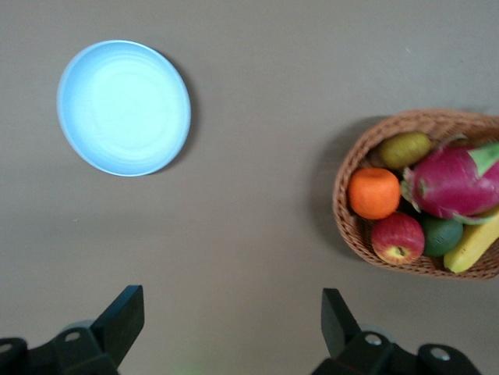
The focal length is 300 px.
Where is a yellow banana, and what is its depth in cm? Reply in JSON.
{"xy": [473, 244], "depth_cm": 45.3}
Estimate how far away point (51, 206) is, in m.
0.515
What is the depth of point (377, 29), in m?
0.446
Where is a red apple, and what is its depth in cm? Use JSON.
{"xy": [398, 237], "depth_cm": 41.6}
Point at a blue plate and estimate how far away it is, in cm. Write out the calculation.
Pixel: (123, 108)
Endpoints: (124, 41), (124, 176)
Size in the image = 176 − 41 = 135 px
Real size ≈ 19.9 cm
Distance = focal length × real size / size in the image = 300 × 19.9 / 135 = 44.2 cm
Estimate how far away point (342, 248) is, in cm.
52.8
